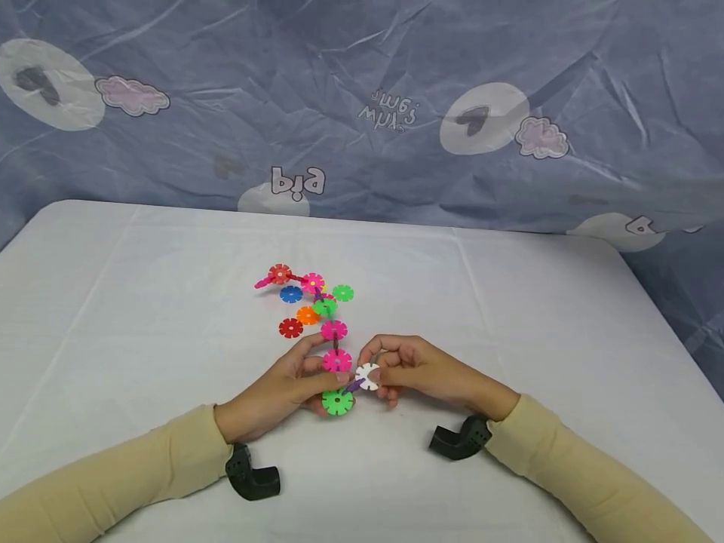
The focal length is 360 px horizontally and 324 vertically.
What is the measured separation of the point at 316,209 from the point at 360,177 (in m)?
0.11

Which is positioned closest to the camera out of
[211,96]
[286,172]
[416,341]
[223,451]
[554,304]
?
[223,451]

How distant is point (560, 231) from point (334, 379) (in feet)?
1.78

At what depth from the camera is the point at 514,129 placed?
576 millimetres

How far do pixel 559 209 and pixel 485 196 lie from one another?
117mm

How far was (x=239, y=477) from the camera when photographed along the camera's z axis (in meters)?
0.32

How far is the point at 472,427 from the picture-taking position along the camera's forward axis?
36.9 centimetres

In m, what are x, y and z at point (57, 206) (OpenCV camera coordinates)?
(-0.537, -0.127, 0.585)

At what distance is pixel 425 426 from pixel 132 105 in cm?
61.7

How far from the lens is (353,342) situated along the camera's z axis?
474mm

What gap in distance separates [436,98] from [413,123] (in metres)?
0.05

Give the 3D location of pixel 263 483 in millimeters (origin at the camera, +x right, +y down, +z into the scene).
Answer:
(-92, 218, 322)

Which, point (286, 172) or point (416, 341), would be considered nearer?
point (416, 341)

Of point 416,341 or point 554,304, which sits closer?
point 416,341

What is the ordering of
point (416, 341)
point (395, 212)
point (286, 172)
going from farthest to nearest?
point (395, 212)
point (286, 172)
point (416, 341)

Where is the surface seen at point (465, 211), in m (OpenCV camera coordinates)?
(0.200, -0.130, 0.717)

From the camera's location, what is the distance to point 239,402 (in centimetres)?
33.9

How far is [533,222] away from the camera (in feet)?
2.21

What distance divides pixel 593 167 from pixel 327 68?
380mm

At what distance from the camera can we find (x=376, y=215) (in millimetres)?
724

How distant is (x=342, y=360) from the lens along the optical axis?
40.1 cm

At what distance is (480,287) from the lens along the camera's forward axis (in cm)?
56.9

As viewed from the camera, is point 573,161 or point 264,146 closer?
point 573,161
